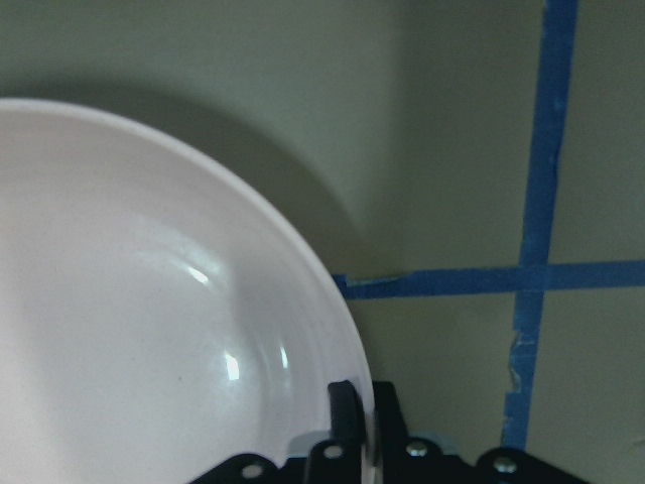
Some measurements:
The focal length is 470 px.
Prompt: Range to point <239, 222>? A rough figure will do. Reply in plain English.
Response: From the lens, point <239, 222> is about 155 mm away.

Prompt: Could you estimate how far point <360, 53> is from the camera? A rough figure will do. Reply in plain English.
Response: Along the camera's viewing axis, point <360, 53> is 151 mm out.

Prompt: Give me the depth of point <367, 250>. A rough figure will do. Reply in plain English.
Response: Looking through the camera, point <367, 250> is about 171 mm away.

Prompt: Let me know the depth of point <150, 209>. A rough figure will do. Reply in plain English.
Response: Along the camera's viewing axis, point <150, 209> is 158 mm out.

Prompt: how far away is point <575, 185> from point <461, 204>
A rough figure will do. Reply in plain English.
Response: A string stretched from point <461, 204> to point <575, 185> would measure 41 mm.

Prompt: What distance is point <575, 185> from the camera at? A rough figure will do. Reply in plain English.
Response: Point <575, 185> is at a depth of 164 mm.

